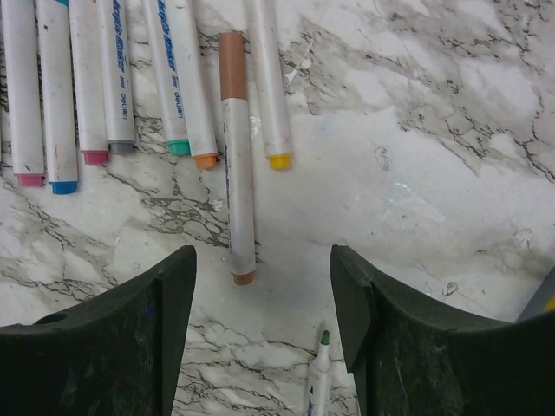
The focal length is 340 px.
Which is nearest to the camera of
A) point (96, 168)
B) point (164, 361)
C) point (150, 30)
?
point (164, 361)

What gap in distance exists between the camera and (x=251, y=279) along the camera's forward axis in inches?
7.00

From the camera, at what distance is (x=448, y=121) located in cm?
16.9

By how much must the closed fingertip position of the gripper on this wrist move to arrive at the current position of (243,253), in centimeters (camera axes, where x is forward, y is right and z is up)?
(2.2, -1.1, -0.4)

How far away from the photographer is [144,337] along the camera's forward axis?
8.8 centimetres

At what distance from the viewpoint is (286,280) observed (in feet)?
0.602

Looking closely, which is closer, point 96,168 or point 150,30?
point 150,30

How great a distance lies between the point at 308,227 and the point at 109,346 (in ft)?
0.398

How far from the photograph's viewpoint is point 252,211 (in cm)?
17.5

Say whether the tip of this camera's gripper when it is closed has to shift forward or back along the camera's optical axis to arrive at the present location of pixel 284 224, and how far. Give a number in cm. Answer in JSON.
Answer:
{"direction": "forward", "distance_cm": 3.0}

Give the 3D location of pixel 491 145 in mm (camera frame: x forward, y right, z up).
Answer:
(170, 107, 32)

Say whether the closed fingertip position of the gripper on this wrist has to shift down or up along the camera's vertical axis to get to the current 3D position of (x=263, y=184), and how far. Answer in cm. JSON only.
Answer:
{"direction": "up", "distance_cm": 3.1}

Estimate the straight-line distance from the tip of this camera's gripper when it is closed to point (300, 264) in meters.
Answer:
0.039

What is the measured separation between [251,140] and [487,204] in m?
0.126

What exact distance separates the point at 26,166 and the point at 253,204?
11.5cm

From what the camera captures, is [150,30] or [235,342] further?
[235,342]

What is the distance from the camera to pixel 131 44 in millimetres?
170

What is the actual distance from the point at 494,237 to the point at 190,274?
0.153 meters

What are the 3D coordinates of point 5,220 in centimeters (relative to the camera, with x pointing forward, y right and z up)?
(18.5, -15.0, -0.6)

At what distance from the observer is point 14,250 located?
0.613ft

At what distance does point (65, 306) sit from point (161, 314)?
4.97 inches

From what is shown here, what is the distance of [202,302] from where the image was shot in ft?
0.613

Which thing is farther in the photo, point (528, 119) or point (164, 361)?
point (528, 119)

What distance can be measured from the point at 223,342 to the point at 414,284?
0.109m

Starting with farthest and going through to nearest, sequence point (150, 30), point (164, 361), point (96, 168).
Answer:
point (96, 168)
point (150, 30)
point (164, 361)

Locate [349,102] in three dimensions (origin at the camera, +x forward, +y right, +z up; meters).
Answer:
(0.169, 0.035, 0.053)

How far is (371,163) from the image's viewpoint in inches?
6.82
